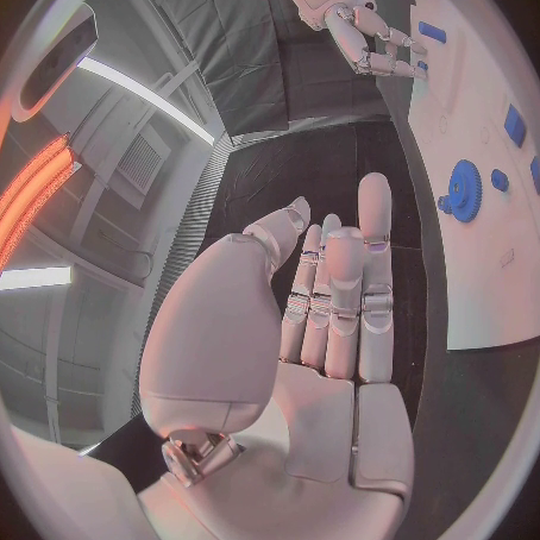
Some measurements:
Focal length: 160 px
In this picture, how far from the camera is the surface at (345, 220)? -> Depth: 71.7 centimeters.
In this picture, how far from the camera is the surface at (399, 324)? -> Depth: 51.0 centimeters.
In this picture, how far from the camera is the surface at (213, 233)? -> Depth: 113.8 centimeters.
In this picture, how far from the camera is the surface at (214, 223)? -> Depth: 117.2 centimeters.
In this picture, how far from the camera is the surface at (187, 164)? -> Depth: 180.9 centimeters.
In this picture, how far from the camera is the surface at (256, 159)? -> Depth: 117.9 centimeters.
